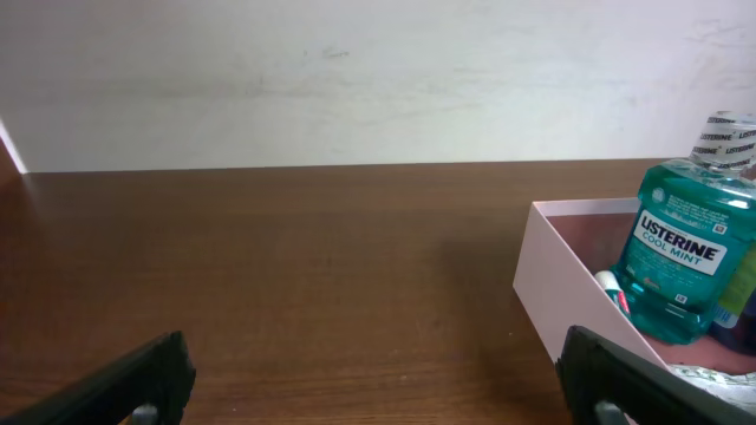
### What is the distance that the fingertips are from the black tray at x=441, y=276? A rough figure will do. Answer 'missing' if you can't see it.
missing

### Does the bottle at x=679, y=253 lie closer than 7 in to the tips of the claw? (Y/N)
Answer 'missing' if you can't see it.
N

